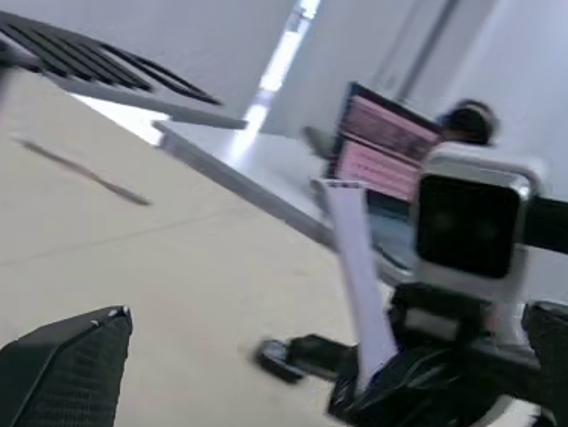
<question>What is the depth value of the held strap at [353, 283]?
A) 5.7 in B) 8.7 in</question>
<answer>B</answer>
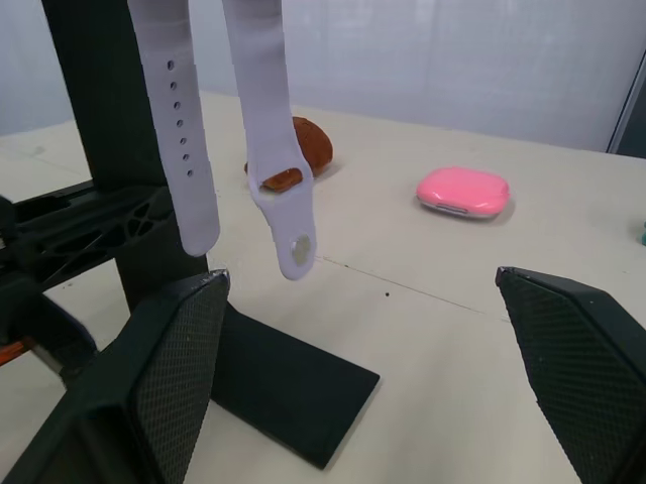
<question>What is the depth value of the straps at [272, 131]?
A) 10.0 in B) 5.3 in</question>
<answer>B</answer>
